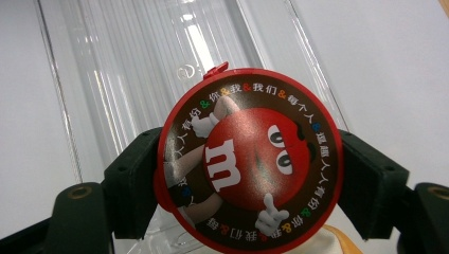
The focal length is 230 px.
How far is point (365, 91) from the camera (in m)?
0.228
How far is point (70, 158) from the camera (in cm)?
19.5
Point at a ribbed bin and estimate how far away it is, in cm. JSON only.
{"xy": [159, 68], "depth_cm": 21.6}
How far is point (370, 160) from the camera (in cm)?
7.2
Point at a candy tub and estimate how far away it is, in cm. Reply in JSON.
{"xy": [249, 167], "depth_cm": 8.1}
